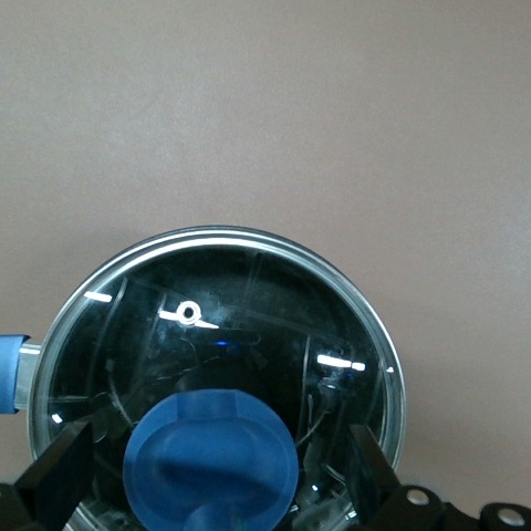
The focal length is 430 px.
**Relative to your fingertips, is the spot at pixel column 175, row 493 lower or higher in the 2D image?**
In the 2D image, the spot at pixel column 175, row 493 appears lower than the fingertips.

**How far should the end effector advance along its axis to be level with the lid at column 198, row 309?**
2.2 cm ahead.

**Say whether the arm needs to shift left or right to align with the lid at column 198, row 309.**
Going by the photo, left.

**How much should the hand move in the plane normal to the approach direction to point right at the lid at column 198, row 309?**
You'd move 1.1 cm left and 4.4 cm up.

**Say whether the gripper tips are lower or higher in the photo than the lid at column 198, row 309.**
The gripper tips are lower in the photo.

